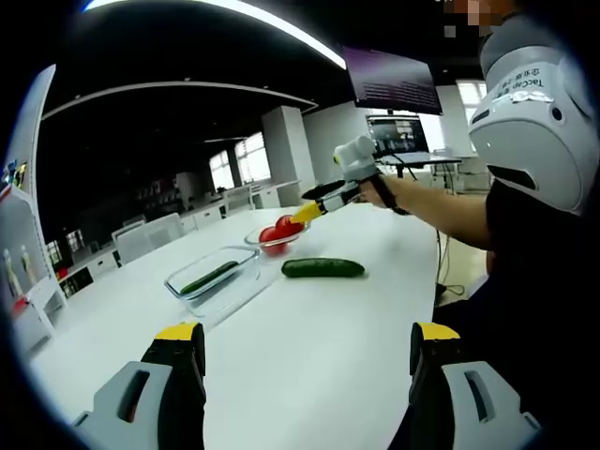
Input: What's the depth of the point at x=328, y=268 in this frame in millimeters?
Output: 342 millimeters
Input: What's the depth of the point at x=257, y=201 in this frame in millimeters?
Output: 3129 millimeters
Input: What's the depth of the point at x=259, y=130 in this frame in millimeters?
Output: 4459 millimeters
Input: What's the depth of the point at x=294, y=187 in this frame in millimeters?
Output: 4212 millimeters
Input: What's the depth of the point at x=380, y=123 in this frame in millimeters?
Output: 829 millimeters
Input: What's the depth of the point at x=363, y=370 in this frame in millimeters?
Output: 156 millimeters
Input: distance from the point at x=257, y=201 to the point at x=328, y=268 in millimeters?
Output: 2950 millimeters
